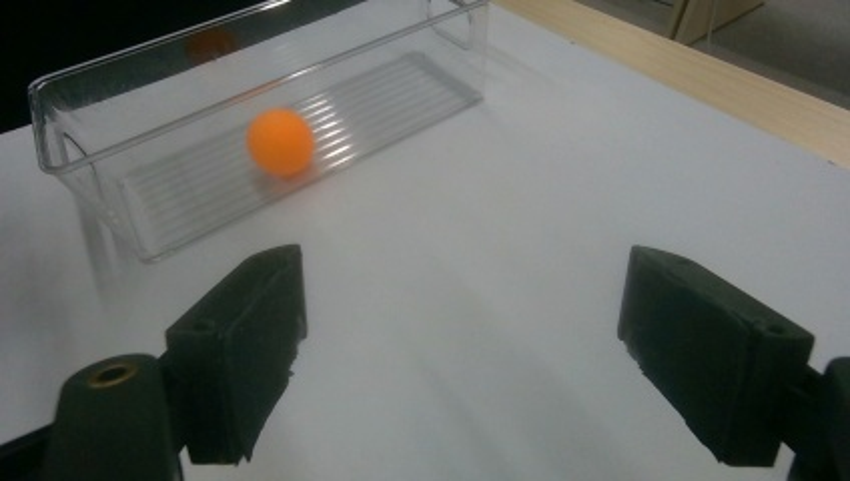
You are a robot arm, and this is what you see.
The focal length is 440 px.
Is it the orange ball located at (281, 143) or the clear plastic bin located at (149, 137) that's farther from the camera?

The orange ball.

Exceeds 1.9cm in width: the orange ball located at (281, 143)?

Yes.

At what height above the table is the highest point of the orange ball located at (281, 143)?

5.3cm.

